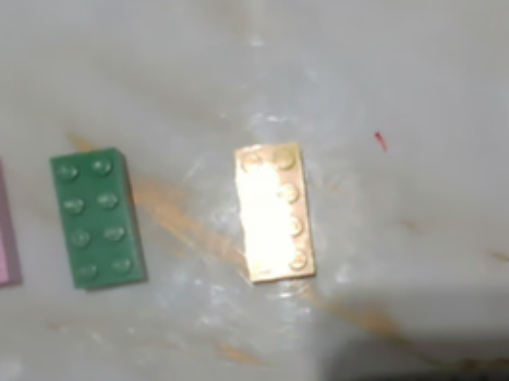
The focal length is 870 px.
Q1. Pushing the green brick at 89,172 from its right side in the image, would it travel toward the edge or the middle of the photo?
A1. The edge

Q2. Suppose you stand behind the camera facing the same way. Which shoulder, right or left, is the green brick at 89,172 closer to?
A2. Left

